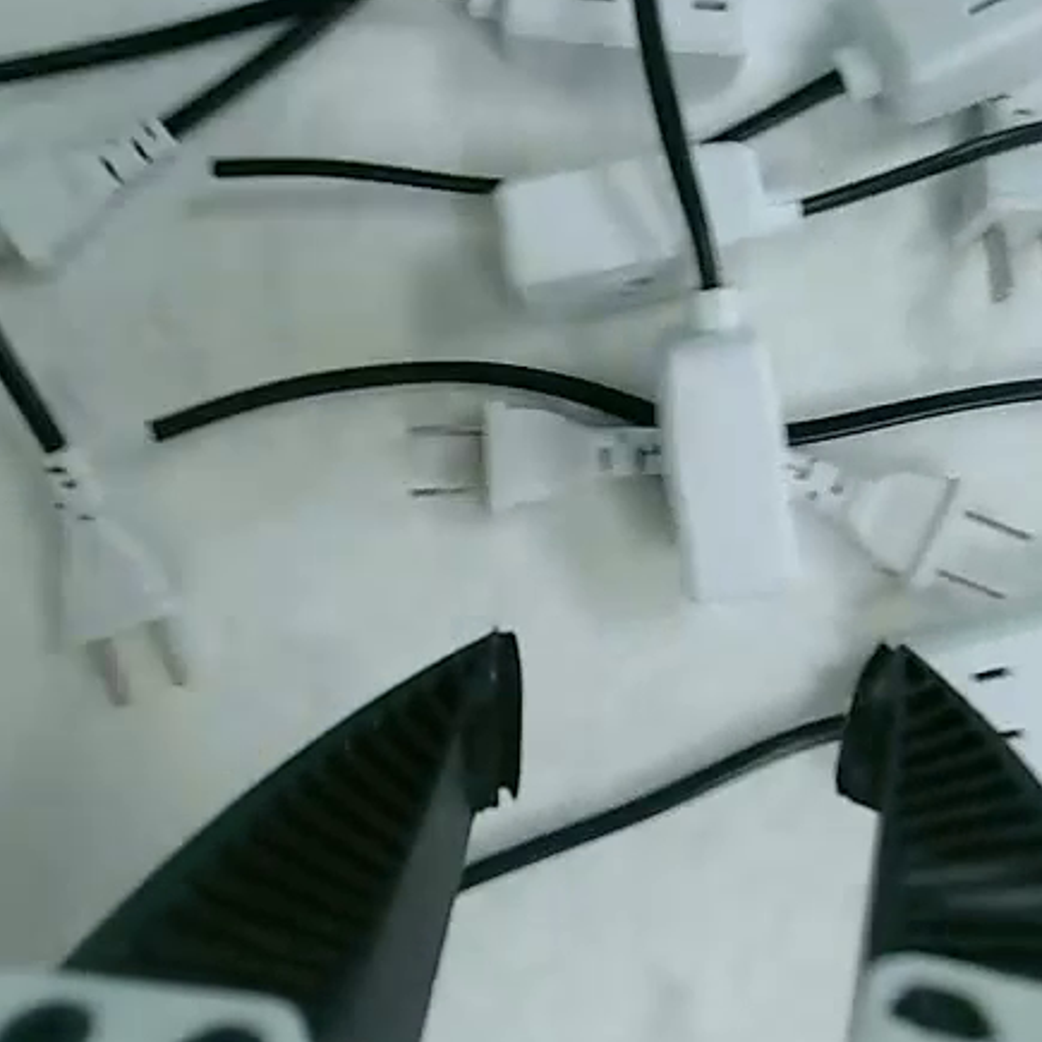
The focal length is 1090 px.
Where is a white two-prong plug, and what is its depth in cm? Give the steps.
Position in the image: (116, 585)
Opposite edges: (59, 581), (161, 566)
Size in the image = √((161 − 59)² + (581 − 566)²) = 103 px
True size ≈ 2.1 cm
Distance = focal length × true size / size in the image = 1090 × 2.1 / 103 = 22.2 cm
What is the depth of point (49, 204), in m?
0.23
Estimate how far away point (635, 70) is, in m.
0.22
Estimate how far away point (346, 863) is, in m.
0.10
